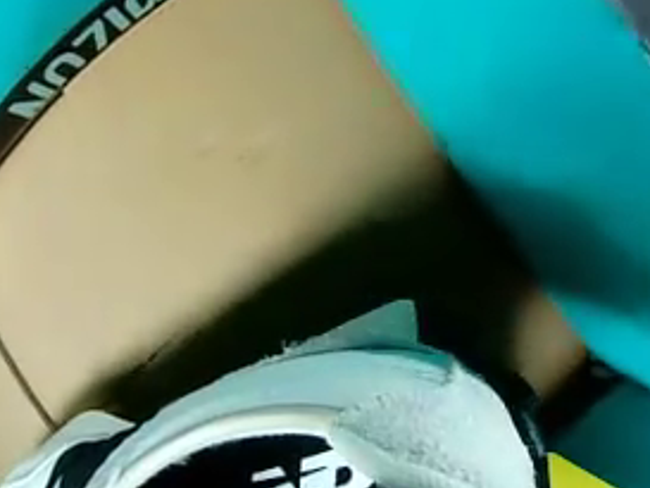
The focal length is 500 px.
please estimate depth for the teal shoebox at (510, 94) Answer: about 12.2 cm
please estimate depth for the point at (494, 108) Answer: about 13.8 cm
please estimate depth for the point at (496, 141) Answer: about 15.3 cm
please estimate depth for the point at (294, 91) Answer: about 22.2 cm
please estimate depth for the point at (103, 346) Answer: about 23.4 cm
